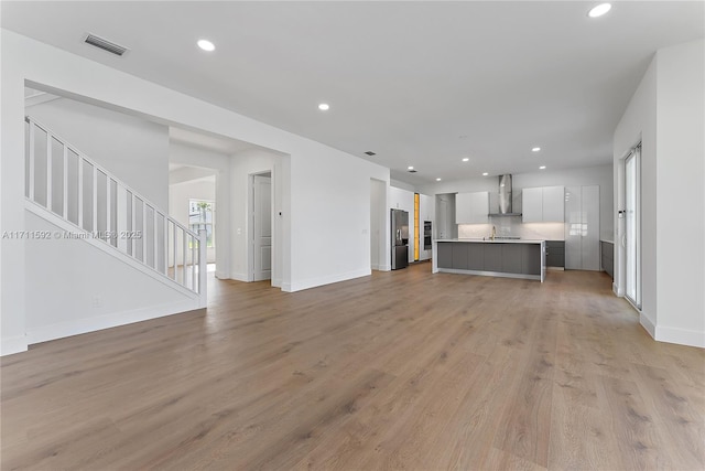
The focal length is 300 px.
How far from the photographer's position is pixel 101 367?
253 cm

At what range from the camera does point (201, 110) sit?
416 cm

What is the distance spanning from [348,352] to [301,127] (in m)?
3.93

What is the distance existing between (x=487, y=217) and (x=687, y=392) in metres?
8.08

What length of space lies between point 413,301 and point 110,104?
4660 millimetres

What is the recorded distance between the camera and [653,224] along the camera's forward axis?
3.13 metres

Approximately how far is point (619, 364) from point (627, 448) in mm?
1275

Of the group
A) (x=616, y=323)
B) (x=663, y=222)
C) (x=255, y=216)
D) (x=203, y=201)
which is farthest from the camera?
(x=203, y=201)

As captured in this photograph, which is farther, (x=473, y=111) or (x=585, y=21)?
(x=473, y=111)

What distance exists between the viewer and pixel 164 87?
3.76m

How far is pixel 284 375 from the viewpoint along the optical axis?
7.80ft

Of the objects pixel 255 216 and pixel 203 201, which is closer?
pixel 255 216

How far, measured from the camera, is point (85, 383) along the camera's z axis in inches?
89.7

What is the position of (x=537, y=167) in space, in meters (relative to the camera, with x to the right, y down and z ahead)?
(5.14, -1.90, 8.47)

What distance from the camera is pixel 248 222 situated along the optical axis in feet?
22.5

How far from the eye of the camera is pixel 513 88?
3771mm

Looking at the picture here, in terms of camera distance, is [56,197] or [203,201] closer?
[56,197]

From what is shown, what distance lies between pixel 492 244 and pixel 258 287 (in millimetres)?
5581

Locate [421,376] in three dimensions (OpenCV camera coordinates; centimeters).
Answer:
(53, 109, 235)

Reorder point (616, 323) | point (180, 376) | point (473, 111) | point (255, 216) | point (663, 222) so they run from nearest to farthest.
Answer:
point (180, 376) < point (663, 222) < point (616, 323) < point (473, 111) < point (255, 216)

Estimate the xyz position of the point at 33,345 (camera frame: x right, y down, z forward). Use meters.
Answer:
(-3.10, 1.07, 2.96)

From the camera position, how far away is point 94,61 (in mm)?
3219

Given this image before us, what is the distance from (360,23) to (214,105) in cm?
266
